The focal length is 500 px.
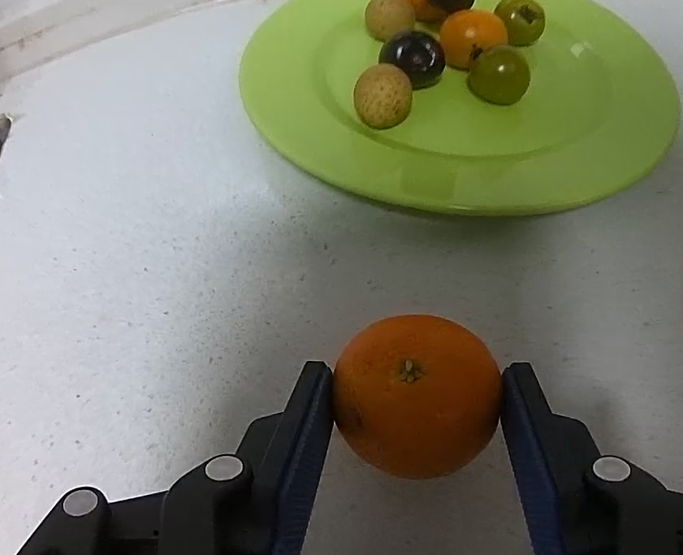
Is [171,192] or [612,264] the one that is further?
[171,192]

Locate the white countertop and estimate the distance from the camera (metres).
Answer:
(114,266), 0.190 metres

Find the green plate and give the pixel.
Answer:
(633, 151)

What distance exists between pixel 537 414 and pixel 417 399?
0.03 meters

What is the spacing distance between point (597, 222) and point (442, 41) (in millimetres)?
117

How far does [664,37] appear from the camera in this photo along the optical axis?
10.05 inches

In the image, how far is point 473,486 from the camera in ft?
0.43

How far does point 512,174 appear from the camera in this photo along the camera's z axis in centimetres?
17.9

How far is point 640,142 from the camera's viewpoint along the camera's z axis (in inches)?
7.05

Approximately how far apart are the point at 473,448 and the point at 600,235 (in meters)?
0.12

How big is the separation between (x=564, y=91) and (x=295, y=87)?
5.15 inches

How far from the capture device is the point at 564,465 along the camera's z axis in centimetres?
7.3

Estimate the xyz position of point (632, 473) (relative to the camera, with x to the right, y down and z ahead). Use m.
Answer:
(0.046, 0.033, 0.067)

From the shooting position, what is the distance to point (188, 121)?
0.772ft

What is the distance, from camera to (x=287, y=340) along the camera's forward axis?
16.5 centimetres

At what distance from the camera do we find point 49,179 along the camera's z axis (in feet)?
0.74

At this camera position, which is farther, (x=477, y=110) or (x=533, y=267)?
(x=477, y=110)

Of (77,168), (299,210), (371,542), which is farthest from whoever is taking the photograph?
(77,168)

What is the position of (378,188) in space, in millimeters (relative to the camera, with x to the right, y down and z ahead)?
(13, -31, 173)
